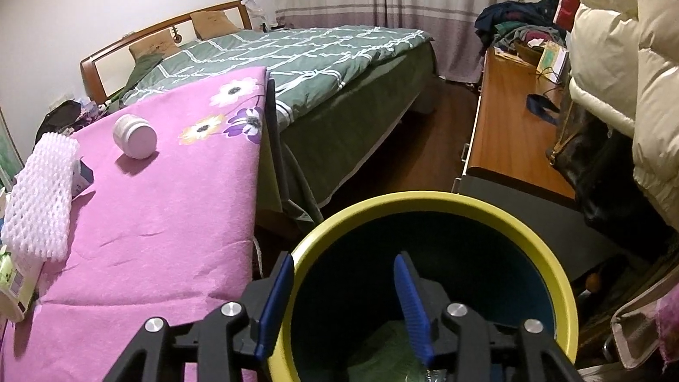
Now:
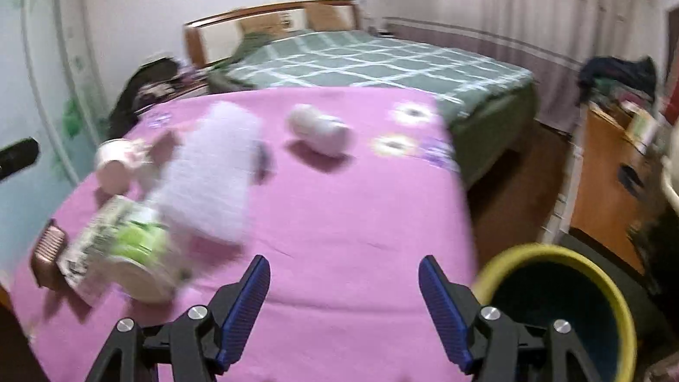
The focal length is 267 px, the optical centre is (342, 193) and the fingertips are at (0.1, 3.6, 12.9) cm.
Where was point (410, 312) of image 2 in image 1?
[161, 297]
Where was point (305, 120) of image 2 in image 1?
[119, 130]
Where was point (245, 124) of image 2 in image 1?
[63, 151]
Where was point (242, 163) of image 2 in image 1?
[61, 186]
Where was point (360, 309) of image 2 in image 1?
[120, 299]
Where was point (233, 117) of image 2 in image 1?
[53, 149]
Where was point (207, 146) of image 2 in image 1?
[32, 179]
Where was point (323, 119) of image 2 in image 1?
[128, 125]
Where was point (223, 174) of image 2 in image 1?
[44, 200]
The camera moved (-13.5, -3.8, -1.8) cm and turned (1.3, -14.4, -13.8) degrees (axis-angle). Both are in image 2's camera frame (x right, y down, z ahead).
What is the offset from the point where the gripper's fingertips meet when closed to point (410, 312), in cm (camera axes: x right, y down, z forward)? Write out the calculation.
Same point in image 1: (161, 297)
Lens distortion: too large to triangulate
Estimated depth ≈ 16.3 cm
Right of the camera ≈ 4.5 cm
Down from the camera ≈ 8.0 cm
From the fingertips = (right, down, depth) - fingertips = (4.5, 8.0, 16.3) - (0.1, 3.6, 12.9) = (4.4, 4.4, 3.4) cm
Would the fingertips close on that exact spot? no
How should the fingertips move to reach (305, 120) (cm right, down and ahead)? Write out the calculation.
Same point in image 1: (119, 130)
Lens distortion: too large to triangulate
Estimated depth ≈ 30.8 cm
Right of the camera ≈ -4.5 cm
Down from the camera ≈ -8.7 cm
From the fingertips = (right, down, depth) - fingertips = (-4.5, -8.7, 30.8) - (0.1, 3.6, 12.9) = (-4.6, -12.3, 17.9) cm
Would the fingertips close on that exact spot? no
